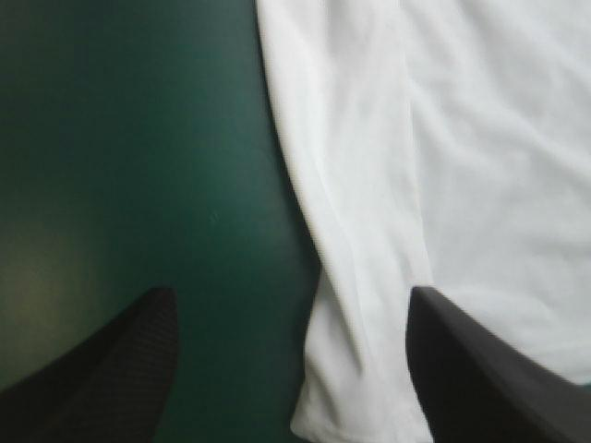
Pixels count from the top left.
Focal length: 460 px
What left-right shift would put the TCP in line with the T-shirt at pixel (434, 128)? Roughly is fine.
8 centimetres to the right.
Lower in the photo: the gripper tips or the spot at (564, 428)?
The spot at (564, 428).
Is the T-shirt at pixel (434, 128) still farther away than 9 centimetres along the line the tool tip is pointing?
Yep.
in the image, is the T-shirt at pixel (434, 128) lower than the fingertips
Nope.
